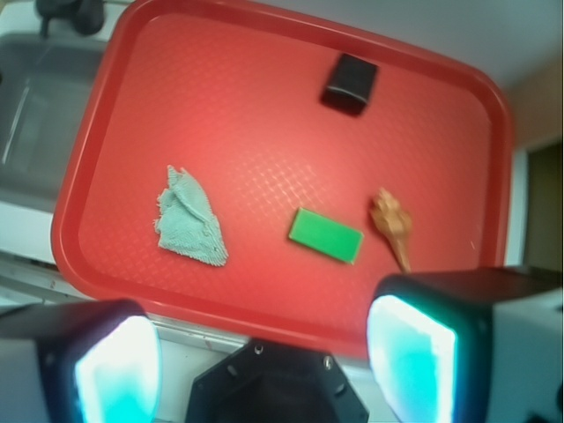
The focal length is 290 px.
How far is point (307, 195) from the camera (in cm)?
26.7
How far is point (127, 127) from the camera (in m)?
0.261
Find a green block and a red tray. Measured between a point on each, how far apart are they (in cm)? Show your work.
Green block: pixel (336, 240), depth: about 25.0 cm
Red tray: pixel (208, 87), depth: about 27.1 cm
Difference in the image plane: about 18.3 cm
Depth difference = 27.1 - 25.0 = 2.1 cm
Total distance = sqrt(difference in the image plane^2 + depth difference^2) = sqrt(18.3^2 + 2.1^2) = 18.4 cm
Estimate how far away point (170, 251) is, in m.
0.252
